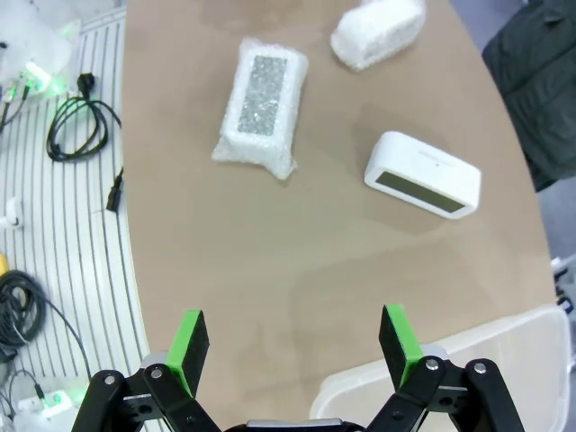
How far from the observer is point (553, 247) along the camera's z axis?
1.349m

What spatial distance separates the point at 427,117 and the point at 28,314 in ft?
2.545

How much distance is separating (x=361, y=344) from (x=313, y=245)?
0.444 ft

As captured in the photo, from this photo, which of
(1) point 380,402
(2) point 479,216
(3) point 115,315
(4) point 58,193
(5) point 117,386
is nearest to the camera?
(5) point 117,386

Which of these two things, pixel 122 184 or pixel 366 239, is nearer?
pixel 366 239

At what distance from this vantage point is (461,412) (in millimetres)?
87

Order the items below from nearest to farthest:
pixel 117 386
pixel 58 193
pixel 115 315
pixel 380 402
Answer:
pixel 117 386 → pixel 380 402 → pixel 115 315 → pixel 58 193

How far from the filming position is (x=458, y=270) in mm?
394

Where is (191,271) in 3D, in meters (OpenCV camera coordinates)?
(-0.118, 0.059, 0.384)

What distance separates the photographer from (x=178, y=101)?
0.422 m

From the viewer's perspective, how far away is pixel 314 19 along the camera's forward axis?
17.86 inches

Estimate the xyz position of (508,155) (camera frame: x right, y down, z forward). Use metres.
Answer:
(0.344, -0.105, 0.426)

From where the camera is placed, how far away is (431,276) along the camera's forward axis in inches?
15.42

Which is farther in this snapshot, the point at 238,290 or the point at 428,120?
the point at 428,120

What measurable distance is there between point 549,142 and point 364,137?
0.418 metres

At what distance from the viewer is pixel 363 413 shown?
0.359 m

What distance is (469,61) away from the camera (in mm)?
453

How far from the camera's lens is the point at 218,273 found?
0.385 metres

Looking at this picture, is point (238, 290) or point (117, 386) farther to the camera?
point (238, 290)

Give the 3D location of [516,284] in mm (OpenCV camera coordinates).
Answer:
(331, 91, 393)

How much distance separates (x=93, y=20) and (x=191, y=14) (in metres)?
0.402

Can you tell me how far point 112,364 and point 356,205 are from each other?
486mm

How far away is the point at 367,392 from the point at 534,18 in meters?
0.717
